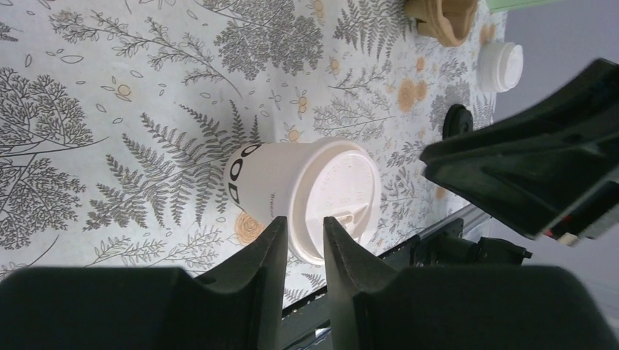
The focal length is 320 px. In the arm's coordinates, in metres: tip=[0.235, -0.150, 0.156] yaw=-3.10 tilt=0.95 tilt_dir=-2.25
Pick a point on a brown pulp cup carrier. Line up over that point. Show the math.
Brown pulp cup carrier: pixel (441, 20)
Spot straight below the gripper: (185, 172)
Error right in the picture ≈ 0.296 m
Error up in the picture ≈ 0.157 m
Picture right, in the arm's axes = (cos(yaw), sin(yaw)) = (cos(-3.10), sin(-3.10)) = (-0.999, -0.042)
Picture up, in the arm's axes = (-sin(yaw), cos(yaw)) = (0.042, -0.999)
Move = error right * picture right + error up * picture up = 0.296 * (-0.999, -0.042) + 0.157 * (0.042, -0.999) = (-0.289, -0.169) m
New position = tip + move = (0.235, -0.150) + (-0.289, -0.169) = (-0.054, -0.319) m
Distance to move = sqrt((-0.289)^2 + (-0.169)^2) = 0.335 m
Lined up before moving (within 0.02 m)? 0.335 >= 0.02, so no
